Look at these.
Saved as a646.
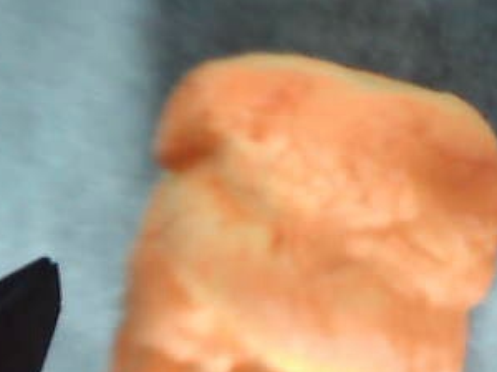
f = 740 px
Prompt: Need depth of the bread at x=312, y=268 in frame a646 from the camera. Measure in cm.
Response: 10.9 centimeters

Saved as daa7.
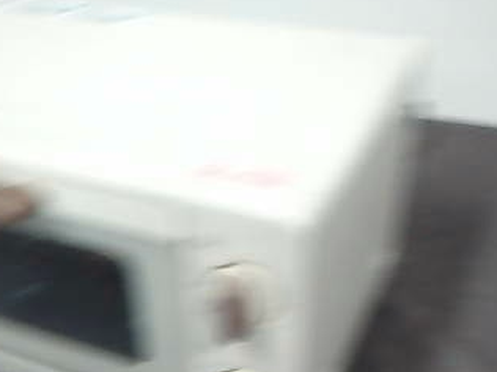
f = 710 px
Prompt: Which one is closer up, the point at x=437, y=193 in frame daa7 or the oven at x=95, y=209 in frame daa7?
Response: The oven at x=95, y=209 in frame daa7

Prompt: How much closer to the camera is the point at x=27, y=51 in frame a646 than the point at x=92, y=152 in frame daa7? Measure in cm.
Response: 22.0 centimeters

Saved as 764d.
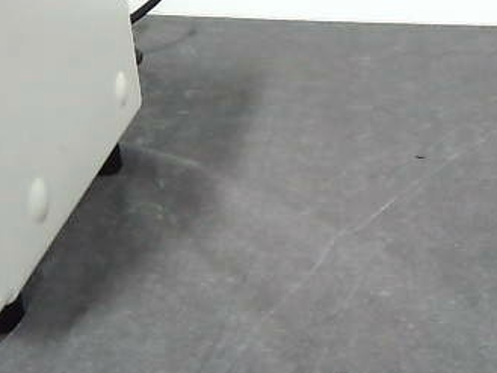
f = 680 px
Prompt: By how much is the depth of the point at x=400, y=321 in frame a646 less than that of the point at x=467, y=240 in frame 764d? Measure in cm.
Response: 24.7 centimeters

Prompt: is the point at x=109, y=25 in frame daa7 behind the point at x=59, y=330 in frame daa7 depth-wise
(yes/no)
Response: Yes

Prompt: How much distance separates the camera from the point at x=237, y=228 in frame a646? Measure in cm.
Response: 11.2 centimeters

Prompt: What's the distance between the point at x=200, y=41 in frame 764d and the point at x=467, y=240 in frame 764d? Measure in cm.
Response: 36.0 centimeters

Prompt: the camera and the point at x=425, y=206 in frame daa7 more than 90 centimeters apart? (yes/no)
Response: No

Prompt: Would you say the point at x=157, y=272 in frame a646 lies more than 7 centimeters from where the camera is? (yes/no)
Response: Yes

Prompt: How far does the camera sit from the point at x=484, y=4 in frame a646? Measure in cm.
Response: 12.7 centimeters

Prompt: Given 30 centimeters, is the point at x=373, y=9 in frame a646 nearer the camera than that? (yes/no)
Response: Yes

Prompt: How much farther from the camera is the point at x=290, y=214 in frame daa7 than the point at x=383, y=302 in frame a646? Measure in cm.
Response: 20.7 centimeters

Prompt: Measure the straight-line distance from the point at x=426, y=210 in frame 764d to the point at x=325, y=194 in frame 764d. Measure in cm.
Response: 6.0 centimeters

